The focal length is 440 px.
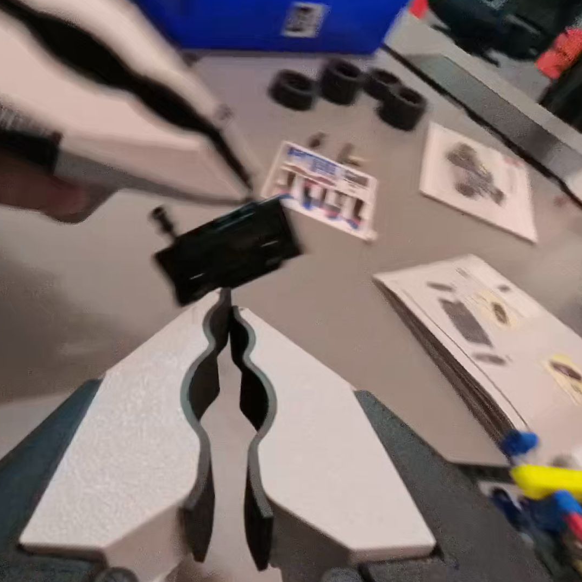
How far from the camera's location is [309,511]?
6.6 cm

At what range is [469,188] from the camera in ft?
1.388

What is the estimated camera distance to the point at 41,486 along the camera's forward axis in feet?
0.208

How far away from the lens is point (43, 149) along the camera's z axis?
11.4cm

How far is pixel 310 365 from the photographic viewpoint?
101 millimetres

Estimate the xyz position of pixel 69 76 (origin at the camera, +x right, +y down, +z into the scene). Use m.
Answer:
(-0.062, -0.059, 0.121)

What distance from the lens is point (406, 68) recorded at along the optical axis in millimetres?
593

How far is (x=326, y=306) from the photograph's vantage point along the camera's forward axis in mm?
263

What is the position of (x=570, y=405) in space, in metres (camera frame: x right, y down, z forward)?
(0.151, 0.065, 0.262)

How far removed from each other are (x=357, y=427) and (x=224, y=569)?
108 millimetres

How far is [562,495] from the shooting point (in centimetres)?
15.1

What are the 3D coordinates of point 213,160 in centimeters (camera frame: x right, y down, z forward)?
(-2.6, -4.2, 14.5)

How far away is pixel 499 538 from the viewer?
0.066 m
